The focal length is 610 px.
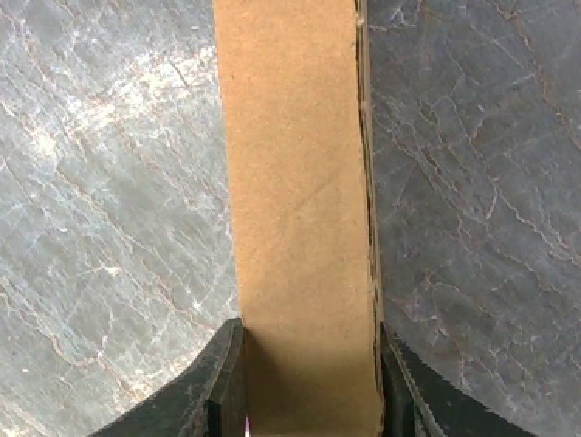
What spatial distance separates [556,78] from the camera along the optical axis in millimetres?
243

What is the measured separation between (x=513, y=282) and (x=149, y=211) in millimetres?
161

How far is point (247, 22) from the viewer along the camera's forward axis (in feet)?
0.410

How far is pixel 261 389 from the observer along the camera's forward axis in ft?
0.436

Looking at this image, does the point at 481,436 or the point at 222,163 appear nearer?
the point at 481,436

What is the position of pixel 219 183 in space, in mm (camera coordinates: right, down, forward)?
(-30, -15, 265)

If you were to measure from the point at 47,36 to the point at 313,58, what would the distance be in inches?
7.44

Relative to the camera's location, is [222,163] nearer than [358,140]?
No

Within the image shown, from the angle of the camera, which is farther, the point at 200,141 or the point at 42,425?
the point at 42,425

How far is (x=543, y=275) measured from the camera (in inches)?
9.84

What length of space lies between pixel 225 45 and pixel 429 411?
8.2cm

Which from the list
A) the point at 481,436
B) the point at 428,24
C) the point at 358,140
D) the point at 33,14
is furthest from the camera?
the point at 33,14

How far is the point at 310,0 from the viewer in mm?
121

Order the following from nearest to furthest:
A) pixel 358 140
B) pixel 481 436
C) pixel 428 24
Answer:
pixel 481 436
pixel 358 140
pixel 428 24

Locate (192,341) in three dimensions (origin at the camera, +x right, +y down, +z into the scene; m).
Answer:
(-0.044, 0.056, 0.273)

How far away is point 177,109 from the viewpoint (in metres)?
0.265

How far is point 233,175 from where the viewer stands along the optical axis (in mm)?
129

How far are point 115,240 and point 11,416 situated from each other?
102 millimetres

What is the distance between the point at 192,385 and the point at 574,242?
19.9 cm

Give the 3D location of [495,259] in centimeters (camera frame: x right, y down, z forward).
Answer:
(8.7, 1.7, 25.2)

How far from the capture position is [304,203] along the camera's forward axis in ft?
0.415

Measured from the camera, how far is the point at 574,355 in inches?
9.88

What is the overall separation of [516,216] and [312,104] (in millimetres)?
156
